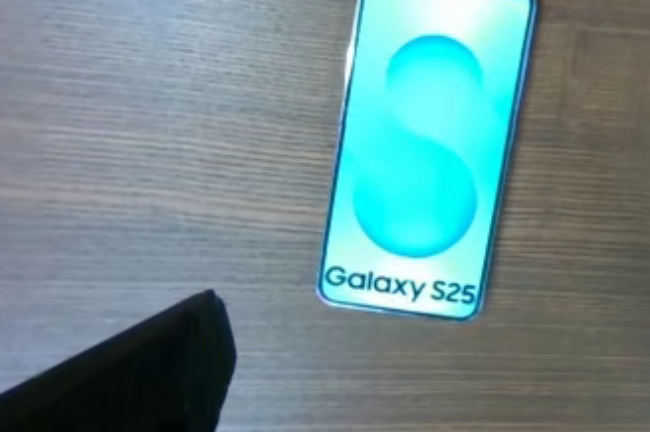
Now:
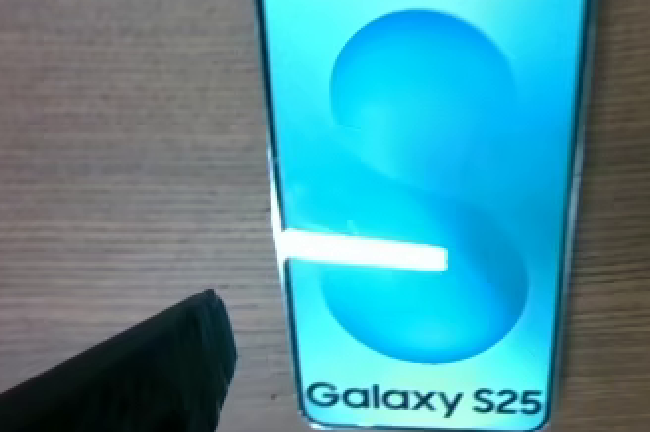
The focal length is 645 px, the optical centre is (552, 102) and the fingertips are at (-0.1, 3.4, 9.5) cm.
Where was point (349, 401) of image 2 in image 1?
[352, 282]
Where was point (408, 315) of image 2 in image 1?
[401, 222]
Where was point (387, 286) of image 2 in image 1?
[392, 201]
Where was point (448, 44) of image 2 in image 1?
[453, 56]
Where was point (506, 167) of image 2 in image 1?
[474, 130]
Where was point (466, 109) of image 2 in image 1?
[458, 94]
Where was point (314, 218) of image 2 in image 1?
[360, 153]
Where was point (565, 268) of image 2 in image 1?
[499, 199]
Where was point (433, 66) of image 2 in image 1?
[443, 68]
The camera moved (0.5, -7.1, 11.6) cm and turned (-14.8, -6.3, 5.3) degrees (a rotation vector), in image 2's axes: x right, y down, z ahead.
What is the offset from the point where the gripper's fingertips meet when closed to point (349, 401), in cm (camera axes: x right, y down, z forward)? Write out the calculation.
In image 1: (352, 282)
Lens distortion: small
With the camera's turn undone = (352, 282) rotated by (14.8, 6.3, -5.3) degrees = (443, 122)
Parallax in y = 122 − 401 = -279 px
Pixels from centre = 122 − 102 = 20 px
Depth = (focal length × move down − pixels from centre × move ahead) ÷ parallax = (645 × (-7.1) − 20 × 11.6) ÷ (-279) = (-4579.5 − 232) ÷ (-279) = -4811.5 ÷ (-279) = 17.2 cm
Right of the camera = (x − centre x) × depth ÷ focal length = (349 − 552) × 17.2 ÷ 645 = -5.4 cm
Down from the camera = (y − centre y) × depth ÷ focal length = (401 − 102) × 17.2 ÷ 645 = 8.0 cm
Offset = (right, down, depth) − fingertips = (-5.4, 8.0, 17.2) − (-0.1, 3.4, 9.5) = (-5.3, 4.6, 7.7) cm
Between the fingers? no
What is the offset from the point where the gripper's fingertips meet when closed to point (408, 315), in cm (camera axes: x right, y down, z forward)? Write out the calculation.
In image 1: (401, 222)
Lens distortion: small
With the camera's turn undone = (401, 222) rotated by (14.8, 6.3, -5.3) degrees = (480, 63)
Parallax in y = 63 − 315 = -252 px
Pixels from centre = 63 − 102 = -39 px
Depth = (focal length × move down − pixels from centre × move ahead) ÷ parallax = (645 × (-7.1) − (-39) × 11.6) ÷ (-252) = (-4579.5 − (-452.4)) ÷ (-252) = -4127.1 ÷ (-252) = 16.4 cm
Right of the camera = (x − centre x) × depth ÷ focal length = (408 − 552) × 16.4 ÷ 645 = -3.7 cm
Down from the camera = (y − centre y) × depth ÷ focal length = (315 − 102) × 16.4 ÷ 645 = 5.4 cm
Offset = (right, down, depth) − fingertips = (-3.7, 5.4, 16.4) − (-0.1, 3.4, 9.5) = (-3.6, 2.0, 6.9) cm
Between the fingers? no
